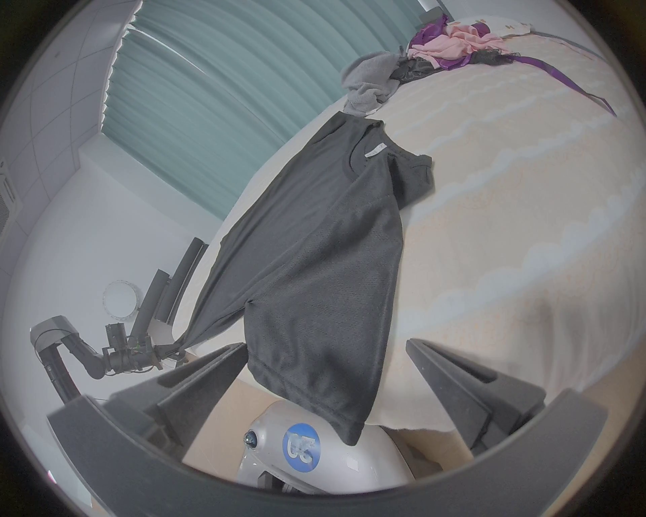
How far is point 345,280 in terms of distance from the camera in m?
0.127

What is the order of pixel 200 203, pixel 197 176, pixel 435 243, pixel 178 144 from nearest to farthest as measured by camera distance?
pixel 435 243 → pixel 178 144 → pixel 197 176 → pixel 200 203

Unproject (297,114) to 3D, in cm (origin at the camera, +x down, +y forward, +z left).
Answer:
(-128.5, 126.9, 22.2)

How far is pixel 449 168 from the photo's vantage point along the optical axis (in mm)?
118

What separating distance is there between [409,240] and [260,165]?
2047 mm

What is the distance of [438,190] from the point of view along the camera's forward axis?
0.382ft

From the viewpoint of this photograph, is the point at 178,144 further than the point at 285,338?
Yes

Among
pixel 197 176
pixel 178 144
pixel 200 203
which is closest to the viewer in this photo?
pixel 178 144

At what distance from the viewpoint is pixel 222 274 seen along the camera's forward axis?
394 millimetres

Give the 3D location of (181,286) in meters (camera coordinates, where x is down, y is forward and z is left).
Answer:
(0.346, 1.791, 1.758)

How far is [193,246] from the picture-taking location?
2.018m

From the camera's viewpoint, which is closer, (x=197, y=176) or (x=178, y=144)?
(x=178, y=144)

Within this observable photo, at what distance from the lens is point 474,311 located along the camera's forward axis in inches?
2.69

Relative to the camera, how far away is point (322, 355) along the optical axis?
110 millimetres

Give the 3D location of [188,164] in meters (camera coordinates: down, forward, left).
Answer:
(-1.168, 1.668, 1.662)

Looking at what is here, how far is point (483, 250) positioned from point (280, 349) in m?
0.160

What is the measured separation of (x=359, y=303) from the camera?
0.113 m

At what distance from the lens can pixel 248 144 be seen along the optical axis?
1527 millimetres

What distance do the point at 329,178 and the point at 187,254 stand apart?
8.087 feet

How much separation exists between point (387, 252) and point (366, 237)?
22mm

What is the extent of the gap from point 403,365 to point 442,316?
0.109 ft

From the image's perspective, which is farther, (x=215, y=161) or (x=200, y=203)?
(x=200, y=203)

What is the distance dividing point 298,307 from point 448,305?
0.355ft
